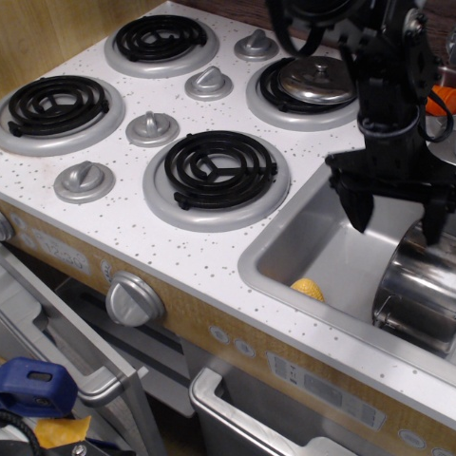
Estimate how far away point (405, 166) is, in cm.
38.8
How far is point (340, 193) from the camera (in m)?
0.432
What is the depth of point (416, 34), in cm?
32.4
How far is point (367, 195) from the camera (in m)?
0.454
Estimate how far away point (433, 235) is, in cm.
42.7
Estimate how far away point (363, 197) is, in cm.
44.8
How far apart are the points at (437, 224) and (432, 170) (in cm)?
4.1
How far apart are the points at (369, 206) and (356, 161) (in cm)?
5.7
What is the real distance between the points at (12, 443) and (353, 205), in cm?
27.0
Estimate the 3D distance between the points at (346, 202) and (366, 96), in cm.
10.3
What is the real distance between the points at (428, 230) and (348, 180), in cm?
7.0
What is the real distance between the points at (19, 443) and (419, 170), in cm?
28.8
